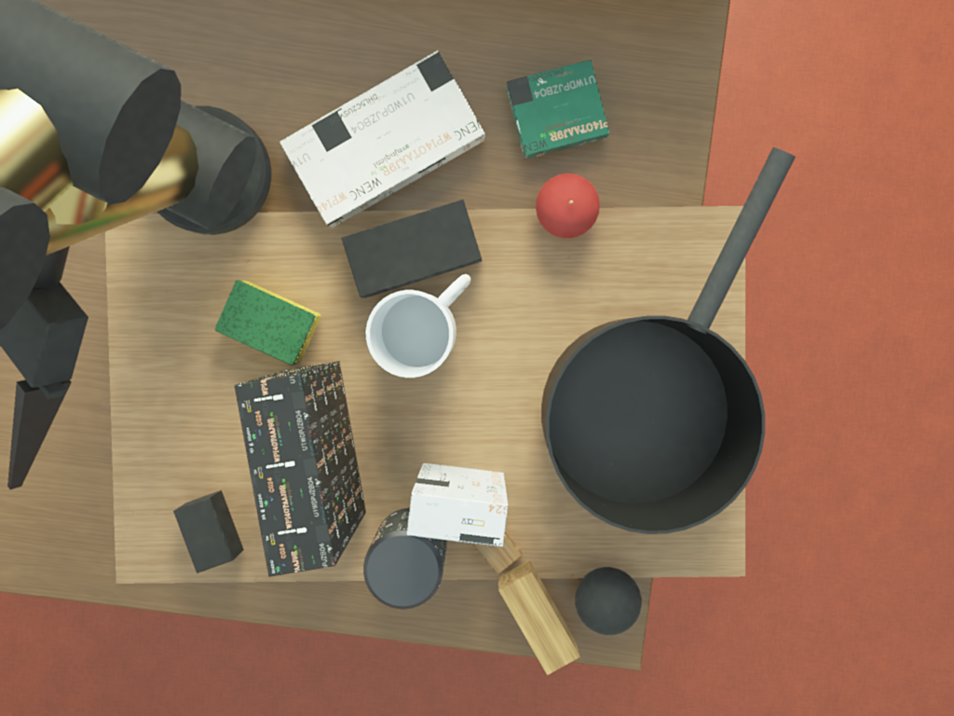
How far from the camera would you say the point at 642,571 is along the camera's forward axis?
3.226 feet

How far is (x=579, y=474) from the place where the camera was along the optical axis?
975 mm

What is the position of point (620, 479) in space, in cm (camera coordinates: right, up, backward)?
(14.8, -12.5, -97.5)

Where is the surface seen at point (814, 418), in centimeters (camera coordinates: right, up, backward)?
(56.6, -10.1, -158.7)

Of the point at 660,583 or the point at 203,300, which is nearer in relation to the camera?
the point at 203,300

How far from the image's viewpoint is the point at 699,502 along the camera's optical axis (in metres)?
0.91

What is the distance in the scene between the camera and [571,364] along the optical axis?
3.181ft

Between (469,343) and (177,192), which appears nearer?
(177,192)

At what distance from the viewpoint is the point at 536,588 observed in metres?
0.94

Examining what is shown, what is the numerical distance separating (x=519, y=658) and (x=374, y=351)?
0.91 m

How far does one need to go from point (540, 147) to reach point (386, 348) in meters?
0.25

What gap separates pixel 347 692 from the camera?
5.289 feet

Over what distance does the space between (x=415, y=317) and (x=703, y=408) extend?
310 mm

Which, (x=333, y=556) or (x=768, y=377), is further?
(x=768, y=377)

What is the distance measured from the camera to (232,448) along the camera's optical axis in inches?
38.55

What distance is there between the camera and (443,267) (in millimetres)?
924

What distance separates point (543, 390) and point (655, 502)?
0.16m
